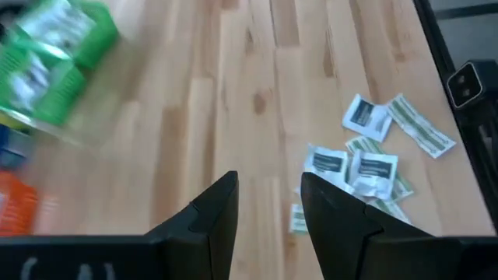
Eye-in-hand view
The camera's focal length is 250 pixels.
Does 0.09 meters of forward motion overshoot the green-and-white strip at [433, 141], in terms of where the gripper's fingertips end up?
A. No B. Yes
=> A. No
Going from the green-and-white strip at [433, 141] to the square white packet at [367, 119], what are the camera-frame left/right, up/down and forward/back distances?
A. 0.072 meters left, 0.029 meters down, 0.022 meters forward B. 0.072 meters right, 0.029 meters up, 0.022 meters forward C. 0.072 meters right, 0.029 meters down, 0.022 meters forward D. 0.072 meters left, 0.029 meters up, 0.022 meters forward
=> D. 0.072 meters left, 0.029 meters up, 0.022 meters forward
